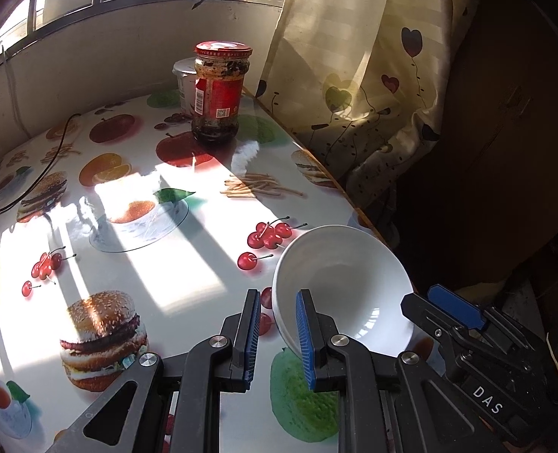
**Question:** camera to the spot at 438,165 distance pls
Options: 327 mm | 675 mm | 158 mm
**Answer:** 675 mm

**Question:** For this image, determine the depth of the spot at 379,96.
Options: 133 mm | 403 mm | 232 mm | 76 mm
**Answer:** 403 mm

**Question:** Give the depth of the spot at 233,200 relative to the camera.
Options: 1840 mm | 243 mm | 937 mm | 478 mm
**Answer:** 243 mm

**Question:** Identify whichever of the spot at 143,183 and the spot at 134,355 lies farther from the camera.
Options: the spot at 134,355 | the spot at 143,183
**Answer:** the spot at 143,183

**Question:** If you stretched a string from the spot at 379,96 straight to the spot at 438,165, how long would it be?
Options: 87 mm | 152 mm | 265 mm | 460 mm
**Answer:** 460 mm

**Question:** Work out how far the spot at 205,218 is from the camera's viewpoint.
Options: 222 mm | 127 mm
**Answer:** 222 mm

